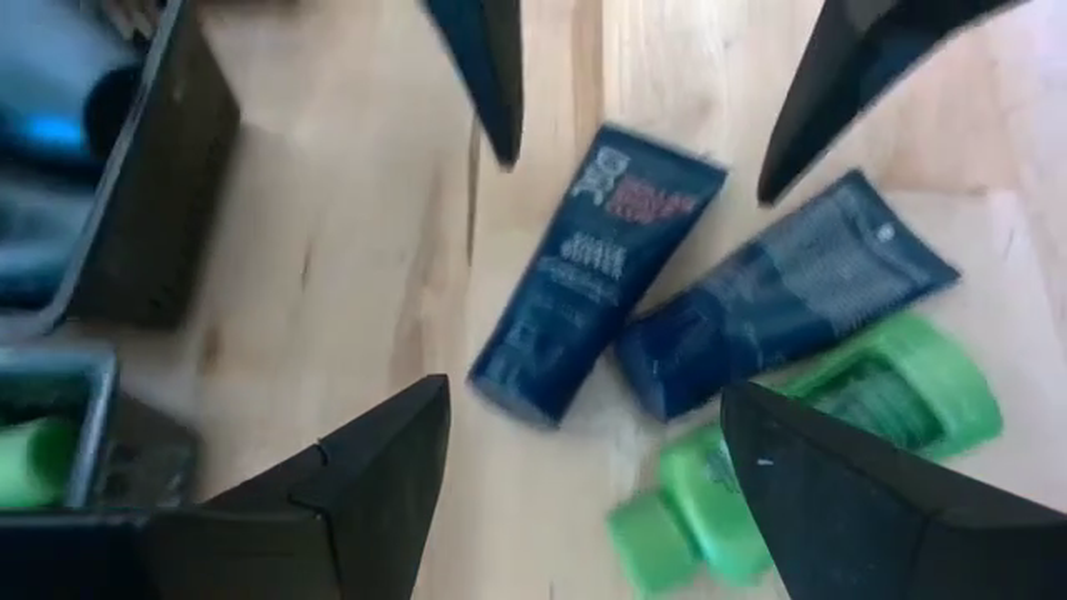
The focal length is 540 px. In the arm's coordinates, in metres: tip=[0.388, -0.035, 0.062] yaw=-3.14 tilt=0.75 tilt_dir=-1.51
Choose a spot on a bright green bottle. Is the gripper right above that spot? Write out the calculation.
Bright green bottle: pixel (897, 382)
Spot straight below the gripper: (583, 439)
Gap right in the picture ≈ 0.076 m
Gap up in the picture ≈ 0.008 m
Picture right, in the arm's axes = (cos(yaw), sin(yaw)) = (cos(-3.14), sin(-3.14)) = (-1.000, -0.002)
Picture up, in the arm's axes = (-sin(yaw), cos(yaw)) = (0.002, -1.000)
Move = gap right × picture right + gap up × picture up = 0.076 × (-1.000, -0.002) + 0.008 × (0.002, -1.000) = (-0.076, -0.008) m
Target = tip + move = (0.388, -0.035) + (-0.076, -0.008) = (0.312, -0.043) m
Length of the move = √((-0.076)² + (-0.008)²) = 0.076 m
Lined up (within 0.02 m)? 0.076 ≥ 0.02, so no
